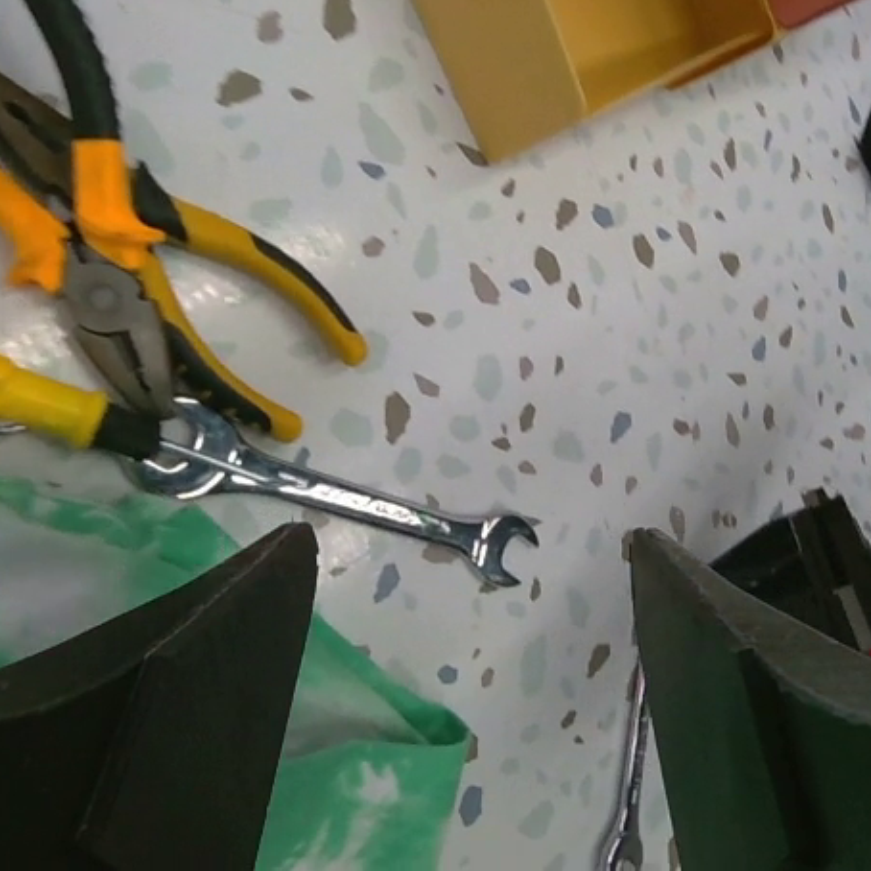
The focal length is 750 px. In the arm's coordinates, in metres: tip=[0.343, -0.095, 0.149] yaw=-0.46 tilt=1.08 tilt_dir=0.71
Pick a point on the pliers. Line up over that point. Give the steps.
Pliers: at (98, 261)
Going straight down, the gripper lands at: (243, 521)
Error right in the image ≈ -0.053 m
Error up in the image ≈ 0.078 m
Image right, in the arm's axes = (cos(yaw), sin(yaw)) = (cos(-0.46), sin(-0.46)) = (0.896, -0.444)
Image up, in the arm's axes = (-sin(yaw), cos(yaw)) = (0.444, 0.896)
Move = error right * image right + error up * image up = -0.053 * (0.896, -0.444) + 0.078 * (0.444, 0.896) = (-0.013, 0.093) m
New position = tip + move = (0.343, -0.095) + (-0.013, 0.093) = (0.330, -0.002) m
Length of the move = sqrt((-0.013)^2 + 0.093^2) = 0.094 m
Already lined up (within 0.02 m)? 0.094 >= 0.02, so no
